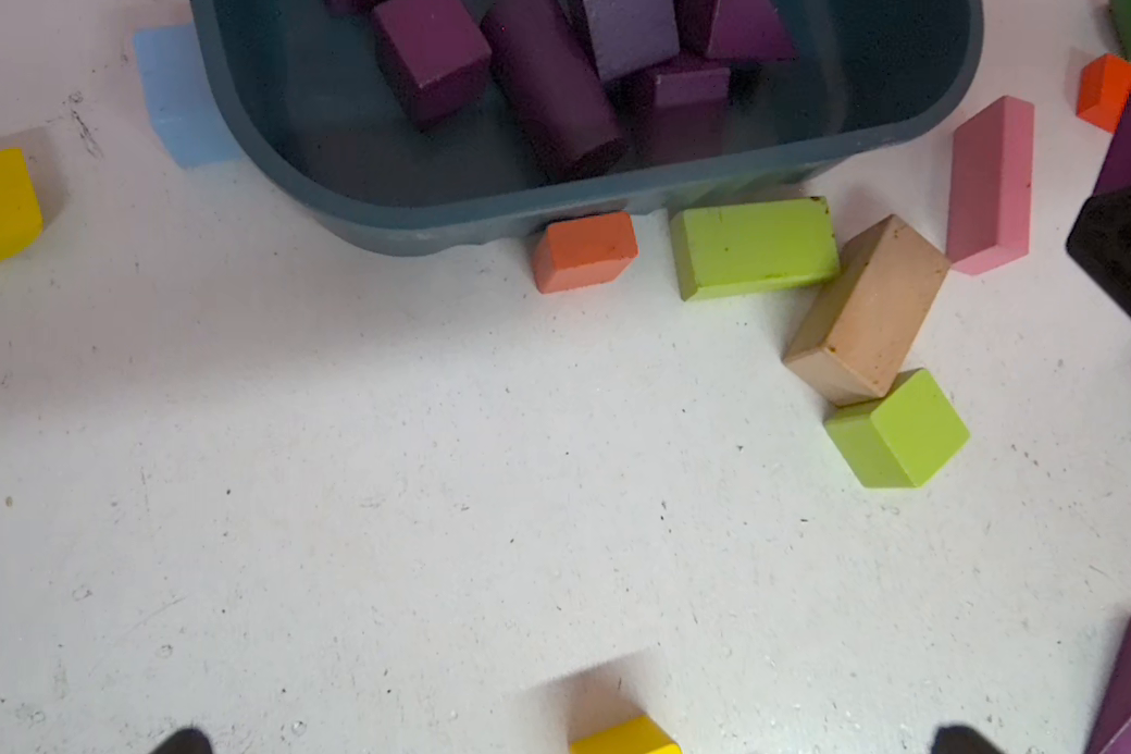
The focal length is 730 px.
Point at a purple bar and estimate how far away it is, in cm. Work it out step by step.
Position in the image: (539, 64)
Opposite edges: (510, 104), (589, 65)
Apparent span = √((589 - 510)² + (104 - 65)²) = 88 px
Physical span ≈ 3.0 cm
Distance = focal length × physical span / apparent span = 730 × 3.0 / 88 = 24.9 cm
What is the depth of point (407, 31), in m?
0.233
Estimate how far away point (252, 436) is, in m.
0.233
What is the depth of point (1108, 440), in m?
0.304
